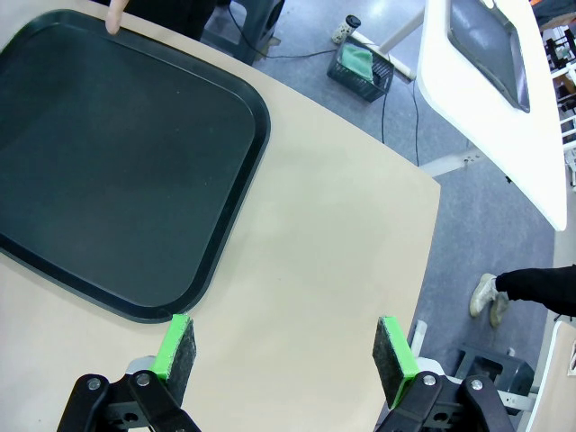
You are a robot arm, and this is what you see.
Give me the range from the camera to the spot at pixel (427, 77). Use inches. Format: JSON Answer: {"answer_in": 18.6}
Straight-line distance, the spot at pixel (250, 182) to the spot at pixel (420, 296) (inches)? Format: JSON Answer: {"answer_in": 55.1}
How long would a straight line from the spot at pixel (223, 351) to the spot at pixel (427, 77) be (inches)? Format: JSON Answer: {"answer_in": 19.9}
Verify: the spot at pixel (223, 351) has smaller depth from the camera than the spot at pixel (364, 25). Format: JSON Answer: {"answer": true}
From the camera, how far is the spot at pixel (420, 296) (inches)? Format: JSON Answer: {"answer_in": 58.0}
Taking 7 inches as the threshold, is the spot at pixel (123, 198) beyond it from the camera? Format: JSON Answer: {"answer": true}
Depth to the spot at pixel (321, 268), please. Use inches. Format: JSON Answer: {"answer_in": 13.7}
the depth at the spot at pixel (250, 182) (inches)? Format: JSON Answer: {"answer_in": 12.6}
